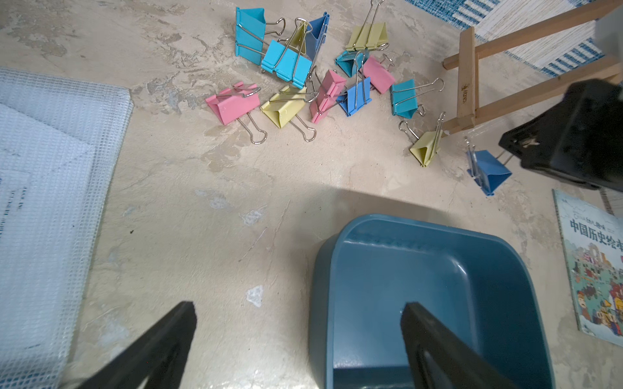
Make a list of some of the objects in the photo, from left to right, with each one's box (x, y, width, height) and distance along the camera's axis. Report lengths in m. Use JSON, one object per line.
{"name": "pink binder clip", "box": [205, 81, 62, 63], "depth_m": 0.224}
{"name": "yellow binder clip", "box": [261, 85, 57, 57], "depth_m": 0.245}
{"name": "blue plastic bin", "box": [309, 215, 246, 174], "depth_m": 0.272}
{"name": "pink binder clip", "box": [310, 68, 37, 56], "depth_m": 0.232}
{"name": "teal binder clip", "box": [335, 51, 35, 26], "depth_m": 0.324}
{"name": "yellow binder clip", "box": [346, 0, 42, 51], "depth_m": 0.302}
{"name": "pink binder clip", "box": [362, 53, 34, 41], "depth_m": 0.315}
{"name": "yellow binder clip", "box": [399, 112, 47, 55], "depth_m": 0.323}
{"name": "wooden easel", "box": [443, 0, 180, 134], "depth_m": 0.302}

